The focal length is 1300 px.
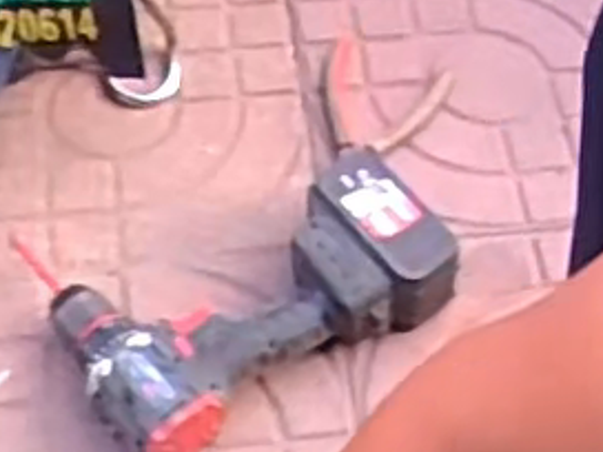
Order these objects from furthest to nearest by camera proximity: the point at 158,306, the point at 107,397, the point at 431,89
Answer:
1. the point at 431,89
2. the point at 158,306
3. the point at 107,397

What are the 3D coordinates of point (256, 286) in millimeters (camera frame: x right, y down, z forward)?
(-32, 43, 936)

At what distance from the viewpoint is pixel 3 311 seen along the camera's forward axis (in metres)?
0.920

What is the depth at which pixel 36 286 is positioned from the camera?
927 mm

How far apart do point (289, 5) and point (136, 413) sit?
0.426 m

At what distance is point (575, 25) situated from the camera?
3.599 feet

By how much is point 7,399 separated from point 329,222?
241 mm

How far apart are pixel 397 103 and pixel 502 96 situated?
0.085m

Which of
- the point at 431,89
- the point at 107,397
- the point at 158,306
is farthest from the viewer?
the point at 431,89

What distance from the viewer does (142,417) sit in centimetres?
81.2

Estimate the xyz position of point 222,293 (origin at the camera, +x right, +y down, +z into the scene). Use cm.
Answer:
(-5.5, 4.8, 92.9)

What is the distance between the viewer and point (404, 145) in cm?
100.3

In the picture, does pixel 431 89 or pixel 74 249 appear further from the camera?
pixel 431 89

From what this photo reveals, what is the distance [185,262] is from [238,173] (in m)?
0.091

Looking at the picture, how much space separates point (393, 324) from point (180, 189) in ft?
0.651

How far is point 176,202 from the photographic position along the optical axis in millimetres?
979

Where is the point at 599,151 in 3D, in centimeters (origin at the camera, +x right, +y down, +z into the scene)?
(11.1, -2.8, 48.0)

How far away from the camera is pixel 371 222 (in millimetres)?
876

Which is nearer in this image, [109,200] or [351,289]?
[351,289]

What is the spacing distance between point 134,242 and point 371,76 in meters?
0.245

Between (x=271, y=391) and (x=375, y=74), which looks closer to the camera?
(x=271, y=391)

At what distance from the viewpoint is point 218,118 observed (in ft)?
3.367

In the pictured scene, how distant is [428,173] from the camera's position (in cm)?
99.4
